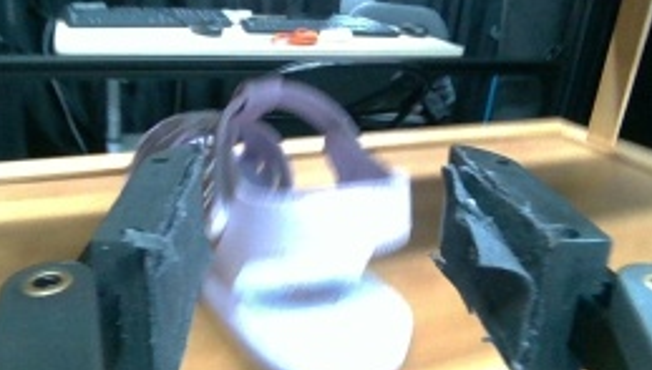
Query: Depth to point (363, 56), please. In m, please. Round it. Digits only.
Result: 1.28
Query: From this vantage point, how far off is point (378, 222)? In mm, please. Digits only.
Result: 164
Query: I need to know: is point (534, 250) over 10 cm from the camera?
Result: No
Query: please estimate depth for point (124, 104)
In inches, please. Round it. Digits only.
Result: 66
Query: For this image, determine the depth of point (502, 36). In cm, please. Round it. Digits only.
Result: 147
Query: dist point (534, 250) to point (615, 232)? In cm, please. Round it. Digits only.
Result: 25
